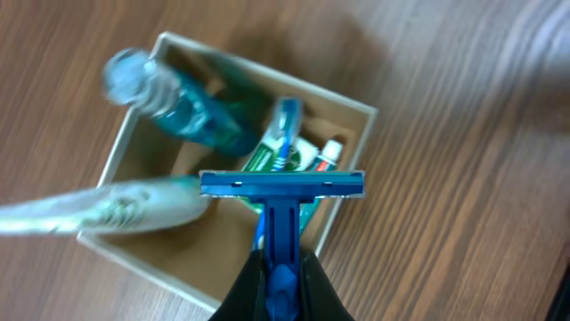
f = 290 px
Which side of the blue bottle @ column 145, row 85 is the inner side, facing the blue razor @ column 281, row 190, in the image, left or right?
right
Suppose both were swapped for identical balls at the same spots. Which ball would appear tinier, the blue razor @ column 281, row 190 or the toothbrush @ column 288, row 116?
the toothbrush
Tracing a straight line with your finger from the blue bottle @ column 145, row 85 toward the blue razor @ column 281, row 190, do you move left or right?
right
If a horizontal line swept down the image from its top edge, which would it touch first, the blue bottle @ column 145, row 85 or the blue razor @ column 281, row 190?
the blue bottle
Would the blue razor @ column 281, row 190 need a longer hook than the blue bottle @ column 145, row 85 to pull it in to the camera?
no
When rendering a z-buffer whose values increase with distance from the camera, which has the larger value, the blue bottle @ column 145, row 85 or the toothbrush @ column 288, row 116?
the toothbrush
